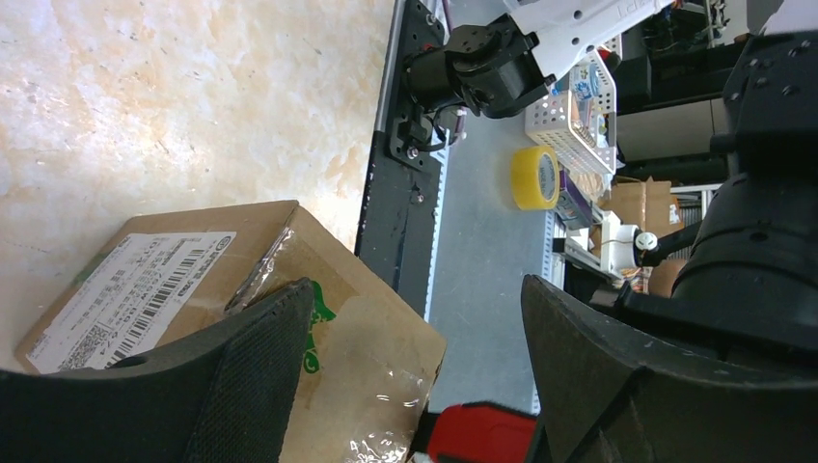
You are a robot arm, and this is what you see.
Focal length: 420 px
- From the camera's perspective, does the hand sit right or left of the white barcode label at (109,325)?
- right
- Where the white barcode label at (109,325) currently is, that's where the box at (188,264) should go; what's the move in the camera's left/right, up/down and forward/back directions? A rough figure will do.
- 4 centimeters left, then 3 centimeters down, then 1 centimeter forward
